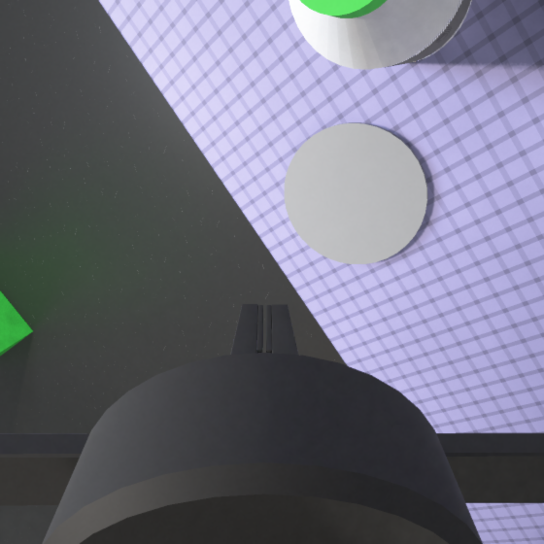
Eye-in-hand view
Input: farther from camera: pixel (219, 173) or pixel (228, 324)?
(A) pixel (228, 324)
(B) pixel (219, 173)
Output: A
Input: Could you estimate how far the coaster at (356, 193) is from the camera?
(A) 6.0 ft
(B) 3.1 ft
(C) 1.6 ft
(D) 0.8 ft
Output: D
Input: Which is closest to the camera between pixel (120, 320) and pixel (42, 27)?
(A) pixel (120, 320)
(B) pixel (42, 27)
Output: B
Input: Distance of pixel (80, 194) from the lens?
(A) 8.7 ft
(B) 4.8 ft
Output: B
